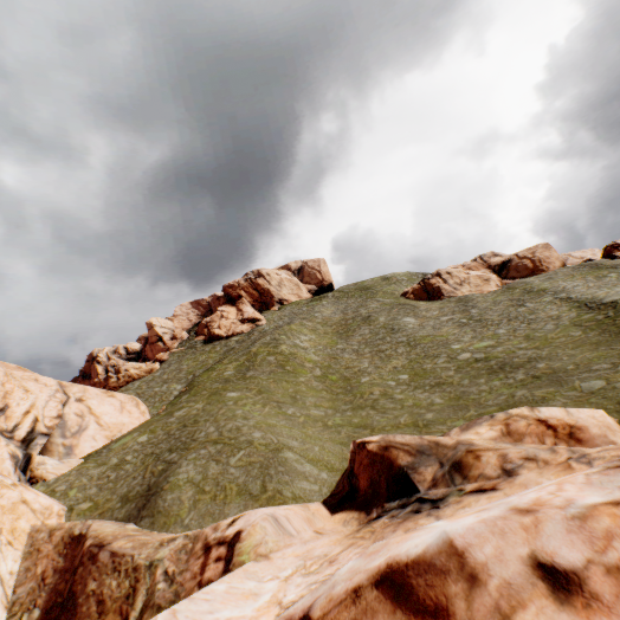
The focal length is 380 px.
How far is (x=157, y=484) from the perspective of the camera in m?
19.2

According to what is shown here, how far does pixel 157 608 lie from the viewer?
11065mm

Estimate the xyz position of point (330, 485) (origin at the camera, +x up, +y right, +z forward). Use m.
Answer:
(-8.02, 0.97, 17.09)

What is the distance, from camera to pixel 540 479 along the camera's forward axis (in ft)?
30.8

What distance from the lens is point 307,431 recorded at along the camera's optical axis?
23.4 meters

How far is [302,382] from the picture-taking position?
33.9m

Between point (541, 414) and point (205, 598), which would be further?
point (541, 414)

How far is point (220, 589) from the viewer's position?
8341 millimetres

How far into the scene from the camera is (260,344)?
44.3 meters

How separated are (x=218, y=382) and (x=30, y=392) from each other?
45.2 feet

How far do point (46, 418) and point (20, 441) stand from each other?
8.97 feet

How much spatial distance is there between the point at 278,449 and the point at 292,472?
2.29 m

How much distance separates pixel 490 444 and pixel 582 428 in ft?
16.8

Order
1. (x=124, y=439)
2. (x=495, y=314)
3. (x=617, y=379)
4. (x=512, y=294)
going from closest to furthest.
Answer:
(x=617, y=379), (x=124, y=439), (x=495, y=314), (x=512, y=294)

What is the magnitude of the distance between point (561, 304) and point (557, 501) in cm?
3972

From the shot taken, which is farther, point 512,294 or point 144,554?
point 512,294

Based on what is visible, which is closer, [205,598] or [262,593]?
[205,598]

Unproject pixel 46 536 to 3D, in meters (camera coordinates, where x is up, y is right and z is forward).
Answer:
(-9.80, -11.31, 16.72)

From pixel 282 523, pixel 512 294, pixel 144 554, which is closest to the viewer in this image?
pixel 282 523

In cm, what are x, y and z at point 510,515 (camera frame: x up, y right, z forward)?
(-191, 187, 342)

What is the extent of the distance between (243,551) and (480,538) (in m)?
10.0

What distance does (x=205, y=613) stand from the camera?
725 cm

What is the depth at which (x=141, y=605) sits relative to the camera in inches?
459
